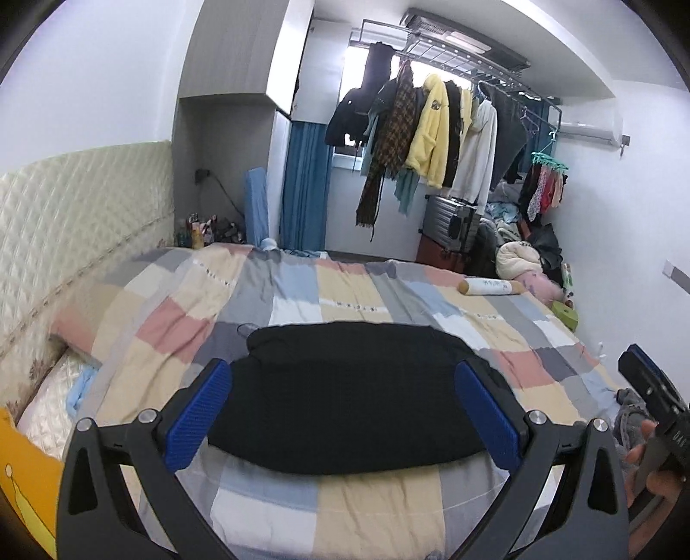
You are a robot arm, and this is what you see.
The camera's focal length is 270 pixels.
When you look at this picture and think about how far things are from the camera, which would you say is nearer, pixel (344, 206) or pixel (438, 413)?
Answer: pixel (438, 413)
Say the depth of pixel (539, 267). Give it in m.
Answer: 1.60 m
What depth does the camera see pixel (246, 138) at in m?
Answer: 1.23 m
